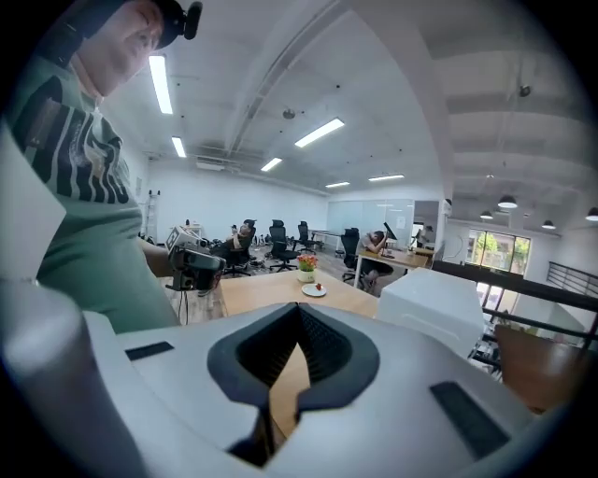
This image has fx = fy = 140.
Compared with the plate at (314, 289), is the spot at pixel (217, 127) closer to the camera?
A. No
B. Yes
A
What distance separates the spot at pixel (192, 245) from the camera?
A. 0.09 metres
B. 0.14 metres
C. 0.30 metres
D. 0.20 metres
C
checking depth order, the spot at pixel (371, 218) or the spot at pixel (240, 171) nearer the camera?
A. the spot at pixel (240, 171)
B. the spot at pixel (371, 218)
A
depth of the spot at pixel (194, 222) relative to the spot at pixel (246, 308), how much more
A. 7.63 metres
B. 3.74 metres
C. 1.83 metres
B
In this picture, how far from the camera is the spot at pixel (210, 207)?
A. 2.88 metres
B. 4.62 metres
B
